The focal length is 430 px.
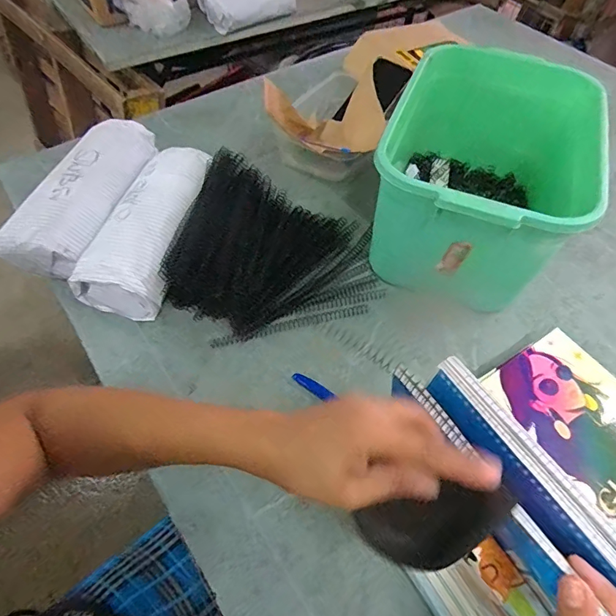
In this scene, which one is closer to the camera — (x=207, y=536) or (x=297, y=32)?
(x=207, y=536)

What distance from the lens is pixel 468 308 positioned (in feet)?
1.884

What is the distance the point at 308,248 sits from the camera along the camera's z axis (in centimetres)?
61.7

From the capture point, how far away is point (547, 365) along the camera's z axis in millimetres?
479

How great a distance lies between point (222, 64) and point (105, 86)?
19.44 inches

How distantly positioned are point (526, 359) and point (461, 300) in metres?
0.120

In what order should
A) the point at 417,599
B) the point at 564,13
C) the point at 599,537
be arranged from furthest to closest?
the point at 564,13, the point at 417,599, the point at 599,537

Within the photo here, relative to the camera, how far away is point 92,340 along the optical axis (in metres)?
0.547

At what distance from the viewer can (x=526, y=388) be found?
0.463 m

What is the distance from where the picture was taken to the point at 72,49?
5.117 feet

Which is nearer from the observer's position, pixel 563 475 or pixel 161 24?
pixel 563 475

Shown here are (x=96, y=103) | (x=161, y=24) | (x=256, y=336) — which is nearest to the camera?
(x=256, y=336)

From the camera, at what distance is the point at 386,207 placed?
20.62 inches

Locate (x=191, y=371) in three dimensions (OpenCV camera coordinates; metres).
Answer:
(-0.142, 0.077, 0.526)

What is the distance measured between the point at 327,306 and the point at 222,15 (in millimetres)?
1188

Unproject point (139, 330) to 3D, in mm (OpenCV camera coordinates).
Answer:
(-223, 30, 569)

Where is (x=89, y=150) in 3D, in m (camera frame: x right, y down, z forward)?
(-0.328, -0.236, 0.645)

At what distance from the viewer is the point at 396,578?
0.402 meters

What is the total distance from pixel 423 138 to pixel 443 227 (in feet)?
0.952

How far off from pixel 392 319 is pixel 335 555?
0.284 m

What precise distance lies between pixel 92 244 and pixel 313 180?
1.184 feet

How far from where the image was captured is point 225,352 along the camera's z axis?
1.768 feet

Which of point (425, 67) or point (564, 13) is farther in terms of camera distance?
point (564, 13)
